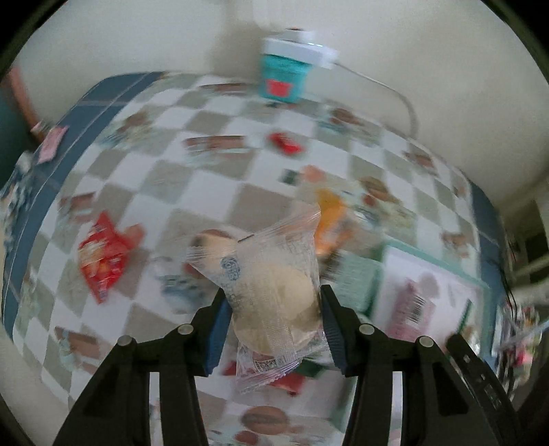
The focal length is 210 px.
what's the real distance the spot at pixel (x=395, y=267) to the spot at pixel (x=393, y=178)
approx. 15.7 centimeters
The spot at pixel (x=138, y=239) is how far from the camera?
approx. 21.2 centimeters
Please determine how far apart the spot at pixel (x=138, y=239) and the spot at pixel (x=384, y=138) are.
approx. 44.5 centimeters
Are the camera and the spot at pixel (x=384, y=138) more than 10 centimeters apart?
yes
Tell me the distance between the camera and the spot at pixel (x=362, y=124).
approx. 34.9 centimeters
